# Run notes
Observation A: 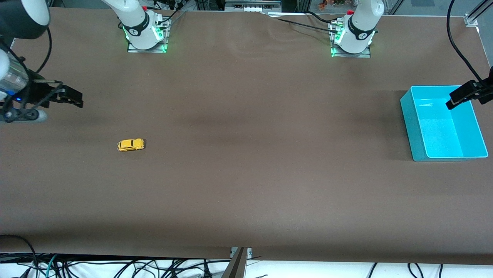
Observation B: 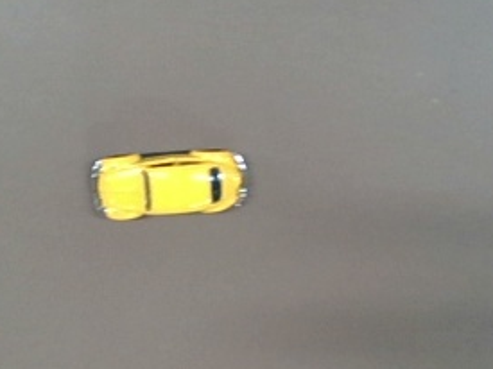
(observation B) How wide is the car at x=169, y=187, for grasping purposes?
46 millimeters

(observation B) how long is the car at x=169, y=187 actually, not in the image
113 millimeters

